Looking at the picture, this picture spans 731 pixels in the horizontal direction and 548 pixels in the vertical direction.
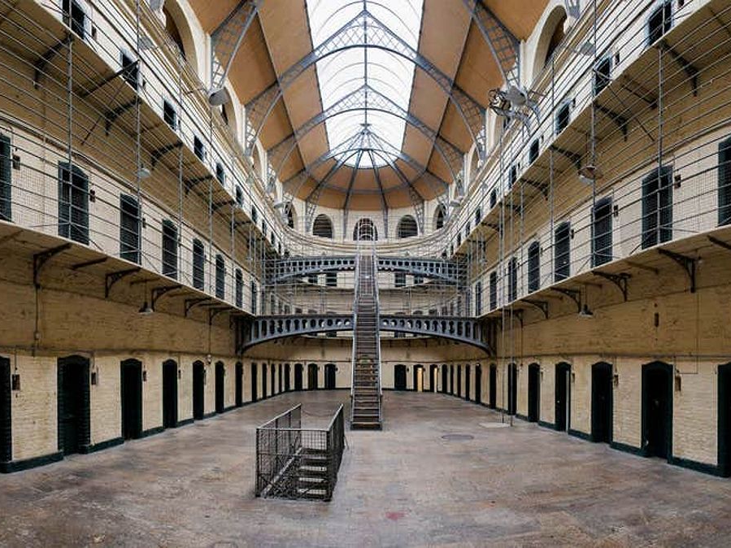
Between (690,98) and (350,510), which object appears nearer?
(350,510)

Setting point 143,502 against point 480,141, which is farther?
point 480,141

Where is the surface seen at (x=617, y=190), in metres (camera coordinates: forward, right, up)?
(12.28, 5.62, 1.86)

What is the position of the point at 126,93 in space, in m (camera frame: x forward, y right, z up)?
(10.90, -4.85, 3.65)

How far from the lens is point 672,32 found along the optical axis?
8734 mm

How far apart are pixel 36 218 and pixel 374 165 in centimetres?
2790

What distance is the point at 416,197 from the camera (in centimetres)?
3694

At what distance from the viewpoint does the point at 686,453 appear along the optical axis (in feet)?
32.3

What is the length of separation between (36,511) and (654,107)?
486 inches

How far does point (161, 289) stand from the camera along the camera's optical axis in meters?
13.5

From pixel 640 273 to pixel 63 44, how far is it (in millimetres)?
11509

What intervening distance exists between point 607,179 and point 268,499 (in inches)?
398

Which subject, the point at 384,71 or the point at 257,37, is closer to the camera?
the point at 257,37

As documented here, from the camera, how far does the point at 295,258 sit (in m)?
28.9

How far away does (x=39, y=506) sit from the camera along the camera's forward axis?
23.5ft

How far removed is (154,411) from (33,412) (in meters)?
4.63

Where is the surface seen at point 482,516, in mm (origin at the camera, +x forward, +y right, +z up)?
(7079, 1512, -3141)

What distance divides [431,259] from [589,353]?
1520 cm

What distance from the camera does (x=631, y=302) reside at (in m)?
11.6

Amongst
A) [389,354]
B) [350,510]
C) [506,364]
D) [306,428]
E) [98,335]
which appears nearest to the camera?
[350,510]

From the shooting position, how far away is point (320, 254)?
3631cm

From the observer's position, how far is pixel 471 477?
924 cm

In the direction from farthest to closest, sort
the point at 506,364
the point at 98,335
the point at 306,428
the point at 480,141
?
the point at 480,141 > the point at 506,364 > the point at 306,428 > the point at 98,335
